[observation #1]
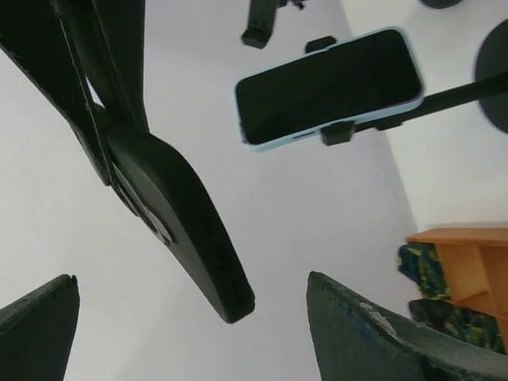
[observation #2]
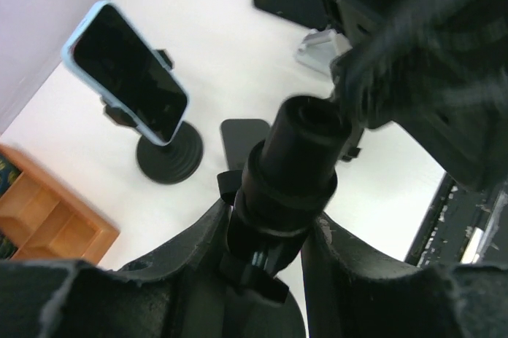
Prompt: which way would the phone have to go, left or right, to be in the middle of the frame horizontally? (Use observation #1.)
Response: Left.

